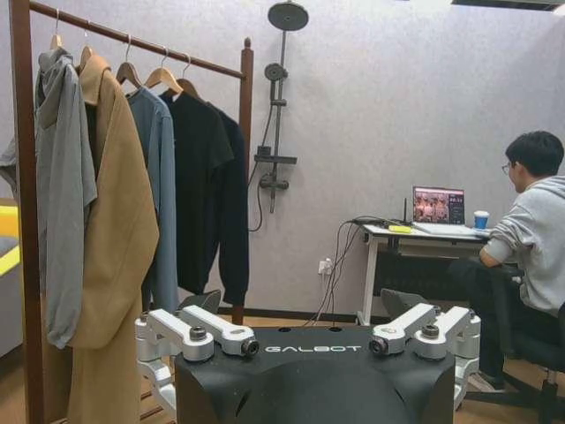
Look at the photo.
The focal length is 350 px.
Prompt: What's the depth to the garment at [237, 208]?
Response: The garment at [237, 208] sits about 1.13 metres away.

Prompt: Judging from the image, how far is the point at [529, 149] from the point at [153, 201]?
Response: 1.48 metres

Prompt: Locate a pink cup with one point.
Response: I can't spot any pink cup.

